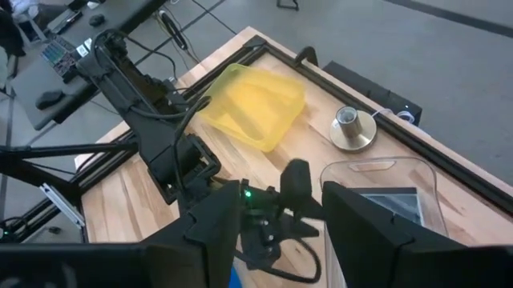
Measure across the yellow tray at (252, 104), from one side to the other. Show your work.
Actual size ~ 21.2 cm
Opposite edges: (234, 137), (270, 71)
Size in pixels = sqrt((270 - 234)**2 + (137 - 71)**2) = 75 px
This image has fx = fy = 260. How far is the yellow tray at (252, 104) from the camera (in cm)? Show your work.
Distance = focal length * actual size / size in pixels = 260 * 21.2 / 75 = 73.5 cm
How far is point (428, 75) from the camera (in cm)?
157.8
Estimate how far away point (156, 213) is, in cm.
64.7
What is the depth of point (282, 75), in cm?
74.6
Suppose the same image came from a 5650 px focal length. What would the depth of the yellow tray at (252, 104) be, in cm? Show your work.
Distance = focal length * actual size / size in pixels = 5650 * 21.2 / 75 = 1597.1 cm
